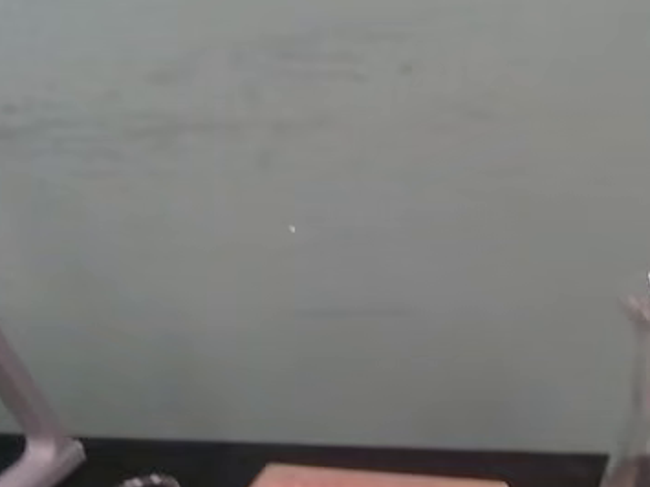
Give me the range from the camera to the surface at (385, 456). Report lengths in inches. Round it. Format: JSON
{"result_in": 16}
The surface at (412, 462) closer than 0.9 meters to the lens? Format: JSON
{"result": true}
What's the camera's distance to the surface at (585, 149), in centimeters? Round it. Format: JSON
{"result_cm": 58}
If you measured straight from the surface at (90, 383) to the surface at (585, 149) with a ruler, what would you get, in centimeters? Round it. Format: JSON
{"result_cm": 61}
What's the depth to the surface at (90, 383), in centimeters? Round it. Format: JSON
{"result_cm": 86}
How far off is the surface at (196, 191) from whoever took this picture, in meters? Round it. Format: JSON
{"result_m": 0.72}
